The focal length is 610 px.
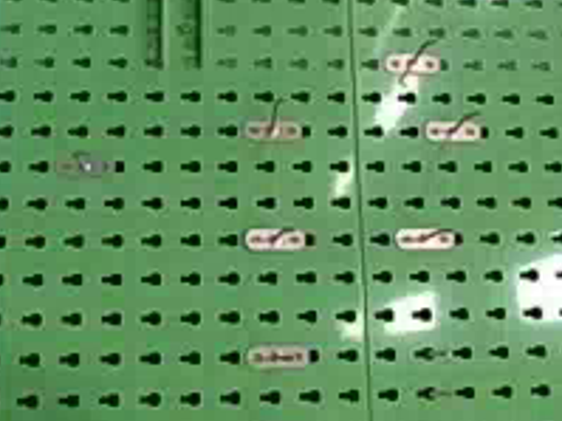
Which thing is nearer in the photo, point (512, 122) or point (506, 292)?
point (506, 292)

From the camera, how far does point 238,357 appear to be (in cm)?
76.6

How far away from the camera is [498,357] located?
804 millimetres

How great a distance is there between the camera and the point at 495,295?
0.81 metres

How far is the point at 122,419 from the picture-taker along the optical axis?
728 millimetres

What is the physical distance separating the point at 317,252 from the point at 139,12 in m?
0.42

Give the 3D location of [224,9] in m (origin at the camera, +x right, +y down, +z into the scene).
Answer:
(-0.081, -0.282, 0.865)

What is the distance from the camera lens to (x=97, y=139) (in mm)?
803

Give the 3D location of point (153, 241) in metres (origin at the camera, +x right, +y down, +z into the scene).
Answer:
(-0.168, 0.041, 0.795)

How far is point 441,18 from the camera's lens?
35.32 inches

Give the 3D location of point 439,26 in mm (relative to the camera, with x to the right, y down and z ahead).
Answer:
(225, -262, 894)

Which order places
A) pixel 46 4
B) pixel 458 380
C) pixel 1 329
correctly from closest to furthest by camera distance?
pixel 1 329, pixel 458 380, pixel 46 4

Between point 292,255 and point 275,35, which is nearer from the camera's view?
point 292,255

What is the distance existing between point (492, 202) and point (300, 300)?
0.30 m

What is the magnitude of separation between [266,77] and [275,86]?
1.7 cm

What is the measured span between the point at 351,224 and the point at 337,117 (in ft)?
0.49

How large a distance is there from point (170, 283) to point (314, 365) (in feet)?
0.69

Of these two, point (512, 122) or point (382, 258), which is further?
point (512, 122)

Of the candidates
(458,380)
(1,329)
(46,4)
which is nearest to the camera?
(1,329)

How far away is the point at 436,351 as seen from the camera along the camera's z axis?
78.8 cm

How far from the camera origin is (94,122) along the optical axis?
0.81 metres

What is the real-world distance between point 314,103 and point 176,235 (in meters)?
0.26

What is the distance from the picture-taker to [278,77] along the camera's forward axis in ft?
2.79
